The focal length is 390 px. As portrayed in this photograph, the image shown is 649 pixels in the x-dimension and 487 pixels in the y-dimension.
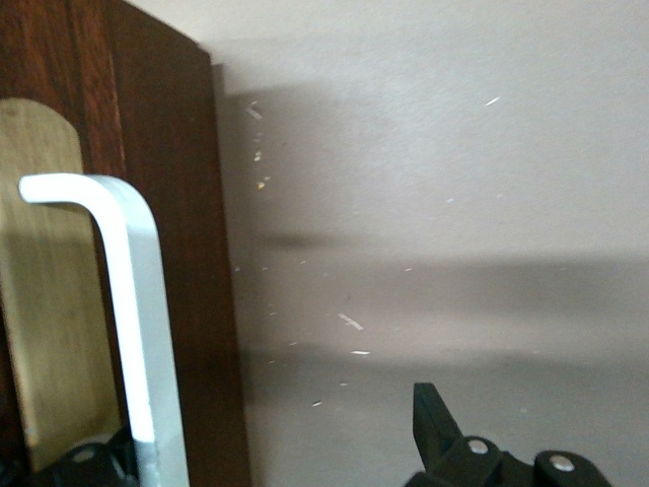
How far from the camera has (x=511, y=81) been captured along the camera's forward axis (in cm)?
20.4

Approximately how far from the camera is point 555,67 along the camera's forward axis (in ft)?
0.647

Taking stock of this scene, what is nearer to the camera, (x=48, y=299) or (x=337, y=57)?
(x=48, y=299)

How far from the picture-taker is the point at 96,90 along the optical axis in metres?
0.158

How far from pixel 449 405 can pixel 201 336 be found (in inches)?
6.14

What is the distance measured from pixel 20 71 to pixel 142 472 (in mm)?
161

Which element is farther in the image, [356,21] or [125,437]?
[356,21]

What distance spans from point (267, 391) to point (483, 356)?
0.147 meters

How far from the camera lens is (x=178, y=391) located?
0.672 feet

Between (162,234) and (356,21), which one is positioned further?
(356,21)

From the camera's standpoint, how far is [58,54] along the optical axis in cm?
15.6

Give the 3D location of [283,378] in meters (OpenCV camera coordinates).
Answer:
(-0.031, 0.091, 0.272)

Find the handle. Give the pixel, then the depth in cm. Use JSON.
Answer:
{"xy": [132, 304], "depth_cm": 11.5}

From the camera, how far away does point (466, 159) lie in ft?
0.709

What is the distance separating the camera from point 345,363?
257 millimetres

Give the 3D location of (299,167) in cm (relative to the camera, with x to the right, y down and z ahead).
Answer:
(-1.7, -5.0, 24.5)

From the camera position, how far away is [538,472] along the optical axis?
0.307ft

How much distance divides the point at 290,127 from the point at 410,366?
166mm
